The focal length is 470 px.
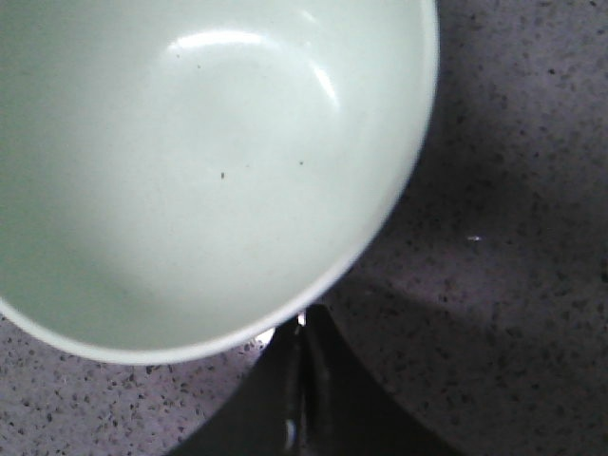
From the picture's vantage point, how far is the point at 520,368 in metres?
0.134

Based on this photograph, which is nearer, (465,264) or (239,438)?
(239,438)

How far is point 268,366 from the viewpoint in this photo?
0.085 m

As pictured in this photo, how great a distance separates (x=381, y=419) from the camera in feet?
0.224

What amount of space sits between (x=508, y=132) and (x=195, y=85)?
10.4 centimetres

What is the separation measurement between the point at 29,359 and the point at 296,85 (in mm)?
137

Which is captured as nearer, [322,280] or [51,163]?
[322,280]

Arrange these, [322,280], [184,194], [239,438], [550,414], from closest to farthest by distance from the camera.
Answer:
[239,438], [322,280], [550,414], [184,194]

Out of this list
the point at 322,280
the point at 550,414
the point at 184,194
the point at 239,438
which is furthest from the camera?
the point at 184,194

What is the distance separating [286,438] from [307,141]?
0.103m

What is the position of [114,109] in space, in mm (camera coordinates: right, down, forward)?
(-63, -36, 160)

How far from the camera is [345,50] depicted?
0.462 ft

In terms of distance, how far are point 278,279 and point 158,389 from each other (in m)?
0.068

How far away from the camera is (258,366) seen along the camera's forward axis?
3.38 inches

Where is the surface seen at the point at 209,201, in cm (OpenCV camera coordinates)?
(-3.0, -0.5, 15.5)

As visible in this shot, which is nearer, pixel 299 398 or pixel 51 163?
pixel 299 398

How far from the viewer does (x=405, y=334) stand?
142mm

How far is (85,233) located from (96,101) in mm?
46

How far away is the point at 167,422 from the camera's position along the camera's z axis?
0.156 metres

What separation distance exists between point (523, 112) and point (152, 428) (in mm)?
156

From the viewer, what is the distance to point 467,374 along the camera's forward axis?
0.449ft

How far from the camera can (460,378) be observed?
0.450 feet

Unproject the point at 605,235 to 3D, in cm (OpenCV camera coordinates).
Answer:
(8.6, 0.5, 13.4)
